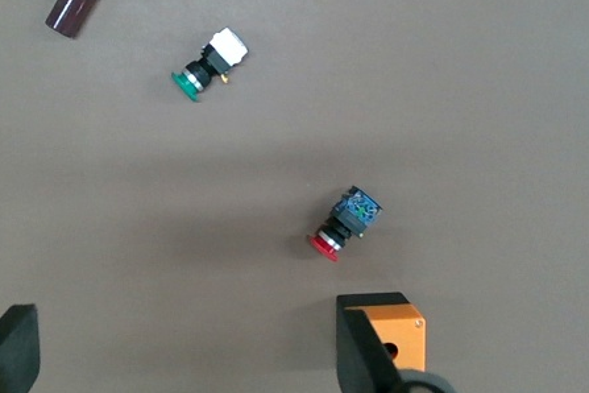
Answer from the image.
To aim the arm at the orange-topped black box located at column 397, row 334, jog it 7 inches to the right and 7 inches down.
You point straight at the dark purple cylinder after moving 5 inches to the left and 6 inches up.
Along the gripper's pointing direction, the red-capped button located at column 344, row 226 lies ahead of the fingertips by 15 inches.
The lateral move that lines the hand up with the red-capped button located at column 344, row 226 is 6 inches to the right.
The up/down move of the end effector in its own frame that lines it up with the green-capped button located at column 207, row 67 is 3 inches up.
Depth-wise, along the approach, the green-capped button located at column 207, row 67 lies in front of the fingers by 15 inches.
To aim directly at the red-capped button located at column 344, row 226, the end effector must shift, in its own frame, down.
